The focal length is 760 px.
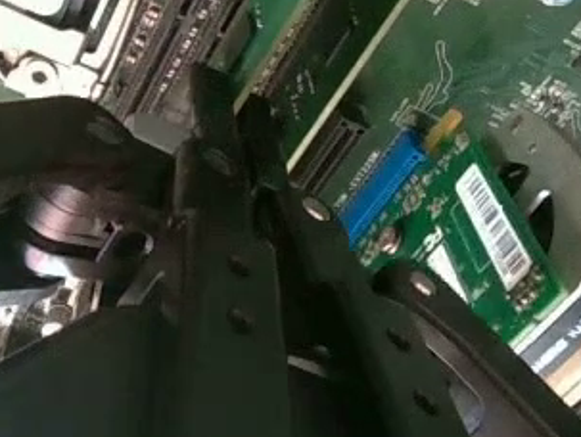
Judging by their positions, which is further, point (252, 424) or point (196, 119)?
point (196, 119)

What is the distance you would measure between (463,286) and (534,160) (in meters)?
0.029

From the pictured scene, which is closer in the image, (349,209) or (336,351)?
(336,351)

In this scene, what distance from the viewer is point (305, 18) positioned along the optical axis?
17.5 cm

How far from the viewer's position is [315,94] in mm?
163

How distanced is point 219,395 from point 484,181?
107 millimetres

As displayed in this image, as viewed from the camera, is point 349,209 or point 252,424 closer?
point 252,424

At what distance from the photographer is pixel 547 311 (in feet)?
0.459

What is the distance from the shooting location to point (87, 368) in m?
0.078

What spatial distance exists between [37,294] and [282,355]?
40 mm

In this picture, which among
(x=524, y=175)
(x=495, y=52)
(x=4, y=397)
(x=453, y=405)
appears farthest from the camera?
(x=495, y=52)

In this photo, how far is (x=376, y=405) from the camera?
0.288 ft

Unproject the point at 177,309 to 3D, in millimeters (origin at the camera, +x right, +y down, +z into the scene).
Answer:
(-13, 10, 86)

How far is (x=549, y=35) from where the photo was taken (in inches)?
7.34

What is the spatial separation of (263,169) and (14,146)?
5.0 centimetres

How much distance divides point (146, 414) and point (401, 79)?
13.3 cm

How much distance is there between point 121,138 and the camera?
0.117 metres

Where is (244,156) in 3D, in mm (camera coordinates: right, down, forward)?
(-8, -11, 137)

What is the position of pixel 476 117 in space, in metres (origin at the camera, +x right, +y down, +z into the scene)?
(0.046, -0.026, 0.199)

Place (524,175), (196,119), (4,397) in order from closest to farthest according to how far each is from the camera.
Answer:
(4,397) < (196,119) < (524,175)

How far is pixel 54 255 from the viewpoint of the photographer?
10.7 cm

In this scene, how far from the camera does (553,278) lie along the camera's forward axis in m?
0.141
